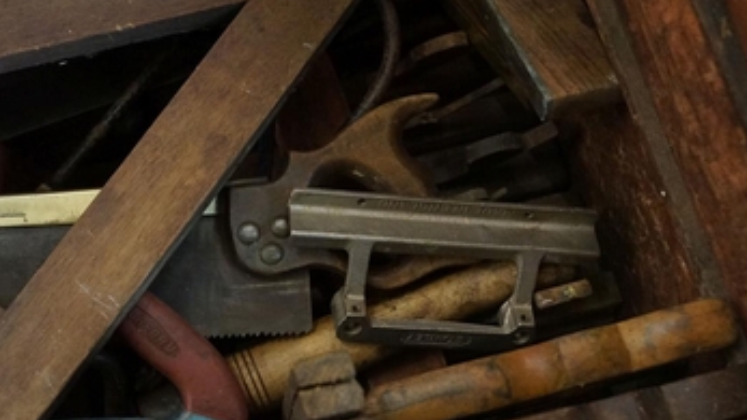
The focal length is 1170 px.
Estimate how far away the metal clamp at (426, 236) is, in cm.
62.6
